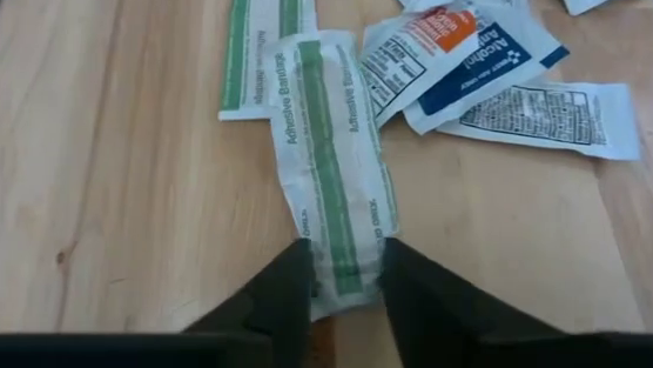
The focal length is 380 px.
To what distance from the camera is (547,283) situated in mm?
103

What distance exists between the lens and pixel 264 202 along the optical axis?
103 mm

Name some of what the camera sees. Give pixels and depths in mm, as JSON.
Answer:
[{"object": "green-striped bandage strip", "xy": [332, 171], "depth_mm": 103}]

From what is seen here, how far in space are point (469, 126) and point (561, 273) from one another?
0.049m

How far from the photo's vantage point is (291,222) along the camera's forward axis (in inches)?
4.04

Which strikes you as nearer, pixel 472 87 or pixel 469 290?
pixel 469 290

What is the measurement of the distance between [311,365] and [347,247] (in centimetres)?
3.0

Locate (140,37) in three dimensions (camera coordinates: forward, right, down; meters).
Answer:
(0.125, -0.062, -0.049)

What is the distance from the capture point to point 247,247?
0.334ft

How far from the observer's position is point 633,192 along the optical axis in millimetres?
113

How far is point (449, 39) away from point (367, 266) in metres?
0.071

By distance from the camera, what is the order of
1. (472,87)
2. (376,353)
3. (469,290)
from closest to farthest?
(469,290) → (376,353) → (472,87)

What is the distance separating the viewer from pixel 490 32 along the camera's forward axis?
121 millimetres

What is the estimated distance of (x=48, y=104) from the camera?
4.55 inches

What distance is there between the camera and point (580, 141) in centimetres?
11.7

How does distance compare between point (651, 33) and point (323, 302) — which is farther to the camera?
point (651, 33)

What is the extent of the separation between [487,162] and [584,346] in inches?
3.24

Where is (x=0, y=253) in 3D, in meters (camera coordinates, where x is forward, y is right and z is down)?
(0.100, -0.089, 0.019)
